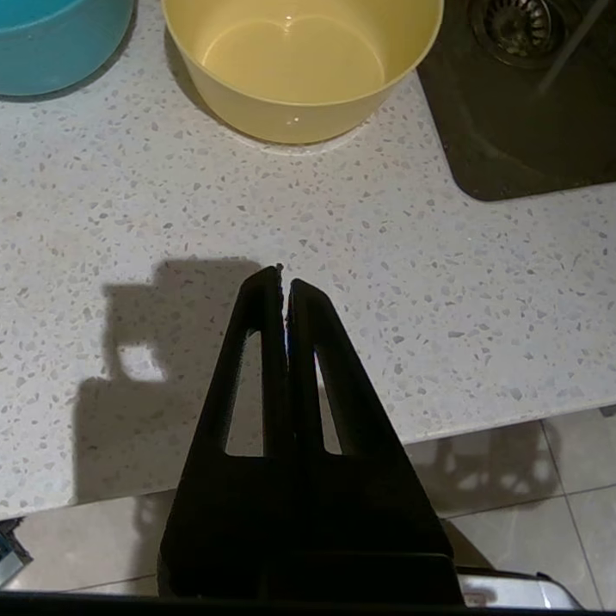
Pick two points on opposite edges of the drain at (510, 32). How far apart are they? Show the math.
Actual size ≈ 5.4 cm
Endpoints: (474, 32), (566, 32)
Apparent size = 566 − 474 = 92 px
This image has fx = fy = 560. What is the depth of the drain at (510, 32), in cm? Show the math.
Distance from the camera = focal length × actual size ÷ apparent size = 560 × 5.4 ÷ 92 = 32.9 cm
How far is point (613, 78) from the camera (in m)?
0.309
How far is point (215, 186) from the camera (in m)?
0.276
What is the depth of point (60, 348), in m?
0.251
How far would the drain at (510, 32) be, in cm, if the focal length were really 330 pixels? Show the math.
Distance from the camera = focal length × actual size ÷ apparent size = 330 × 5.4 ÷ 92 = 19.4 cm
